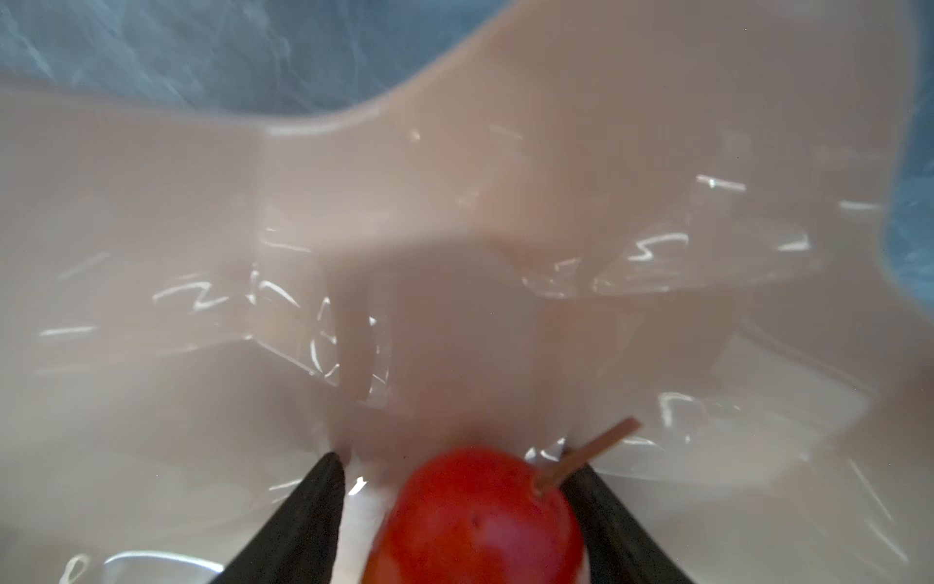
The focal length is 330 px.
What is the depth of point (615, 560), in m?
0.065
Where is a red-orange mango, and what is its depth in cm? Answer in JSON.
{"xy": [480, 520], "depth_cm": 7.4}
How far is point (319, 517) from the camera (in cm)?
7.8
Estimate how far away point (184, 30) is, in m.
0.095
